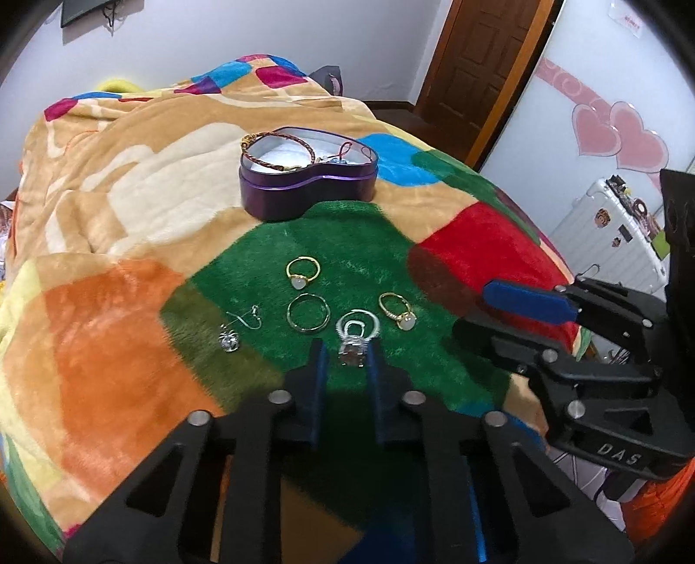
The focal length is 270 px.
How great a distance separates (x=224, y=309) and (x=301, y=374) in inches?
2.41

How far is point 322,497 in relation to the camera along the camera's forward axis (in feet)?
0.25

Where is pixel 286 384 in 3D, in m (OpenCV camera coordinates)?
(-0.022, 0.037, 0.088)

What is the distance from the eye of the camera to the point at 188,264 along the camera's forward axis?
14.0 cm

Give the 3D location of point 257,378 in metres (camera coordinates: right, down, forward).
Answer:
(-0.039, 0.043, 0.106)

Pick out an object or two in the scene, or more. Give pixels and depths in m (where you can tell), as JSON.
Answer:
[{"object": "silver stone ring", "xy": [354, 336]}, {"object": "white suitcase", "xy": [608, 229]}, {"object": "plain ring", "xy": [308, 313]}, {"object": "purple heart-shaped tin", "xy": [306, 182], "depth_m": 0.160}, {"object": "earring", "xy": [230, 342], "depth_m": 0.115}, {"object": "wooden door", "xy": [486, 65]}]

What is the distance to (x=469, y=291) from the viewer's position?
6.30 inches

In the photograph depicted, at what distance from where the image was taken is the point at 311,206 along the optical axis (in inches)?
6.98

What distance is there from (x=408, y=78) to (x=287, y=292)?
2.23 meters

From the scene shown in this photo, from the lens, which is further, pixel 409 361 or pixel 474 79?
pixel 474 79

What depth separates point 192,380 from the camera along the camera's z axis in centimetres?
9.2

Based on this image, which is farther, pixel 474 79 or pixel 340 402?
pixel 474 79

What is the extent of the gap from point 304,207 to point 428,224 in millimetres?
87

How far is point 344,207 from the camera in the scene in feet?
0.58

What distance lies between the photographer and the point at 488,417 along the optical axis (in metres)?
0.07

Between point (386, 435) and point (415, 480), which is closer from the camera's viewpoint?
point (386, 435)

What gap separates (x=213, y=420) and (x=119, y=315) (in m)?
0.09

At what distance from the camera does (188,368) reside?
3.75 inches
